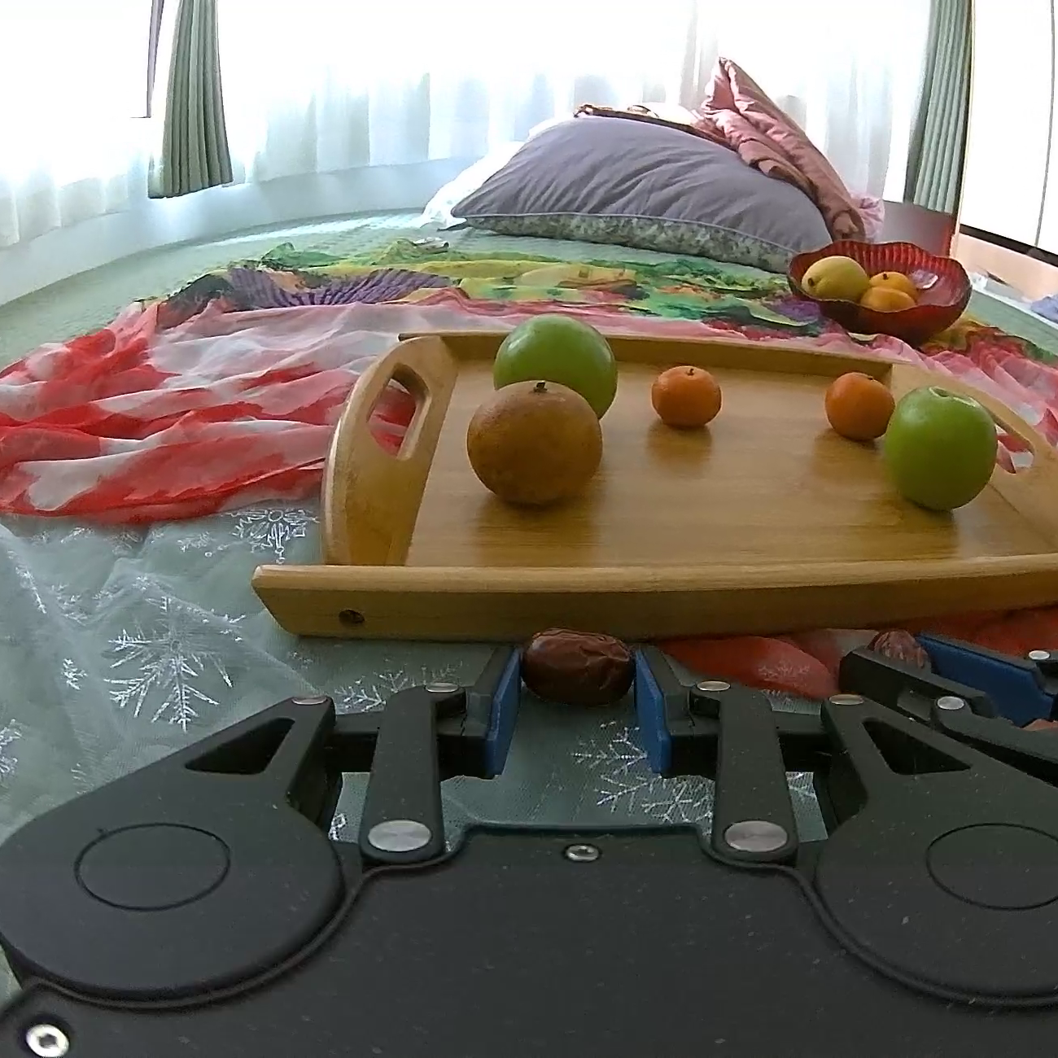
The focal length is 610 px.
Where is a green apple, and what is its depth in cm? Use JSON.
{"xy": [555, 362], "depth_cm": 25.7}
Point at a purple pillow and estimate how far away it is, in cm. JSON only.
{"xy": [632, 184], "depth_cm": 89.7}
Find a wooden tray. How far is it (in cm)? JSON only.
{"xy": [698, 587], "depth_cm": 17.4}
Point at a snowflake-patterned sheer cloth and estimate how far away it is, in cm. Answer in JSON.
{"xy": [137, 636], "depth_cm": 16.4}
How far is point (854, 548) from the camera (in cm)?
22.7
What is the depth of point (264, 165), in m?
1.346
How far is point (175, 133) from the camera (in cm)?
107.1
